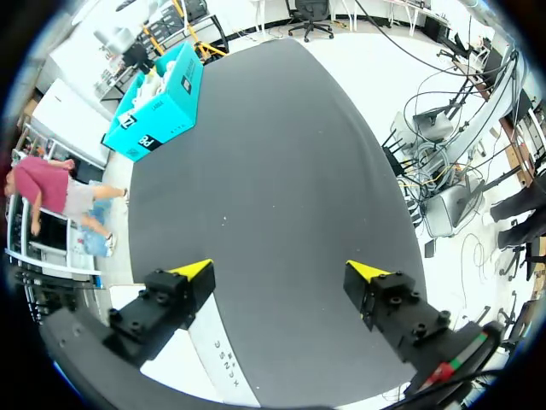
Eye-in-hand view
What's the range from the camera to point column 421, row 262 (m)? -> 0.248m
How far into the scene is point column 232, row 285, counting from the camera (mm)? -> 309mm
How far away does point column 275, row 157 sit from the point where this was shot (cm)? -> 36.2cm
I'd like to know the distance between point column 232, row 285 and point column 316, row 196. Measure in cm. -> 23.2cm
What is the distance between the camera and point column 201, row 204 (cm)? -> 36.9cm
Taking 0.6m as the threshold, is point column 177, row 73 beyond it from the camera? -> no
